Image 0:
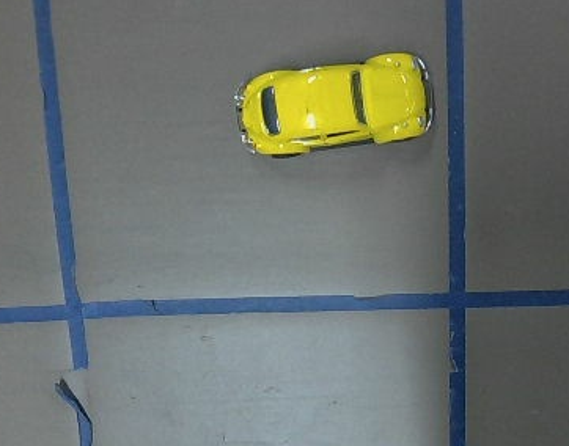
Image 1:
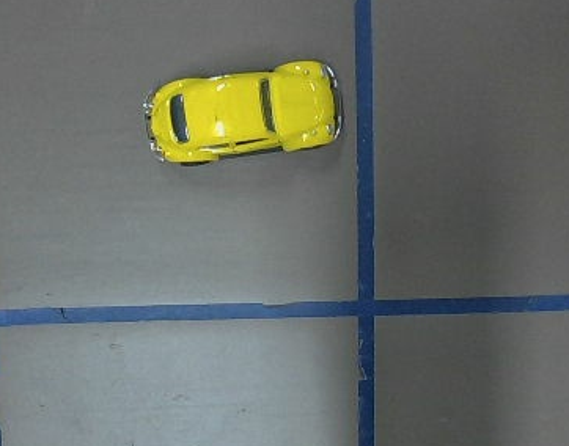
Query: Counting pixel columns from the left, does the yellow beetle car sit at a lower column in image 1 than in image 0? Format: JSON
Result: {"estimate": "yes"}
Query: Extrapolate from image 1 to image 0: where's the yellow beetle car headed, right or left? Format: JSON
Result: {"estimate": "right"}
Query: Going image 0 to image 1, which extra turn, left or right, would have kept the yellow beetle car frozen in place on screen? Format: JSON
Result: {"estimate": "left"}
